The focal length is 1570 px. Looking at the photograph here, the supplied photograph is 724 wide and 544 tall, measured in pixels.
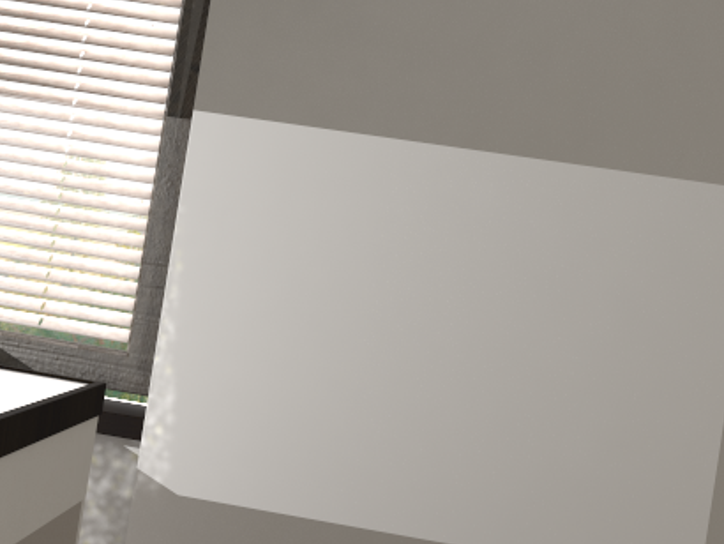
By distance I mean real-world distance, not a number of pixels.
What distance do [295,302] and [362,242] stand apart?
0.58ft

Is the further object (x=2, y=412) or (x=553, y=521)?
(x=553, y=521)

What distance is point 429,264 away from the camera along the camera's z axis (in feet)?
10.0

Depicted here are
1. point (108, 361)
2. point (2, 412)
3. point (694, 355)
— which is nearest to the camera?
point (2, 412)

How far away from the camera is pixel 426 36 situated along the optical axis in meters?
3.06

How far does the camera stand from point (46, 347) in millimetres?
3366

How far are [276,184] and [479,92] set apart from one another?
1.41 feet

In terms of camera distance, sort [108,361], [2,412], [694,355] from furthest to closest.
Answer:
[108,361] > [694,355] > [2,412]

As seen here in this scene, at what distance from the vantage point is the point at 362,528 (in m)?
3.07

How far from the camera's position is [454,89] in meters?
3.06

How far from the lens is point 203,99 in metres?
3.08

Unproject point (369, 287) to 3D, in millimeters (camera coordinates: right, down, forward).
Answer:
(14, 30, 3068)

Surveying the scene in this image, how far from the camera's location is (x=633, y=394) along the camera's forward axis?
120 inches

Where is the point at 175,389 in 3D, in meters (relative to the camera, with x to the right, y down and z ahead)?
(-0.37, 0.23, 3.08)

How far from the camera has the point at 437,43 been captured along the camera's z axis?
306cm

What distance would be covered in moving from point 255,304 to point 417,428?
0.40 meters

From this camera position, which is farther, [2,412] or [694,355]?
[694,355]

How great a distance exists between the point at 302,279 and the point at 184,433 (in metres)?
0.39

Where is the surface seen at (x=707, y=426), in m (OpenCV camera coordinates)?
(0.65, 0.29, 3.04)

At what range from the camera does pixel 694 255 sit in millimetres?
3039

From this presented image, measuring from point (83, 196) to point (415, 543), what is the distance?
1.06 meters

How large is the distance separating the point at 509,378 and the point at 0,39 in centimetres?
135
